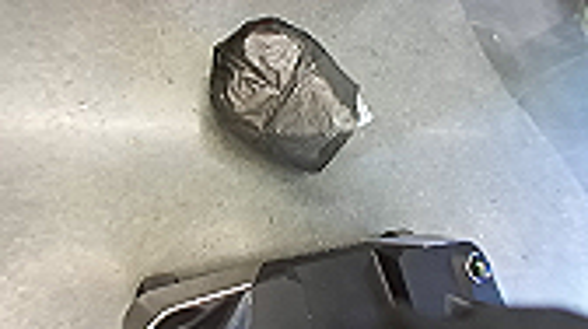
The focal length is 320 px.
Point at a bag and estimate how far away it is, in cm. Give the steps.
Location: (285, 92)
Opposite edges: (227, 40), (336, 148)
Size in pixels = sqrt((336 - 227)^2 + (148 - 40)^2) = 153 px
Real size: about 32.5 cm
Distance = focal length * real size / size in pixels = 320 * 32.5 / 153 = 68.0 cm
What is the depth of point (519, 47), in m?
1.558
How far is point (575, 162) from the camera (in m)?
1.539
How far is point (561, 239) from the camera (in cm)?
133.2
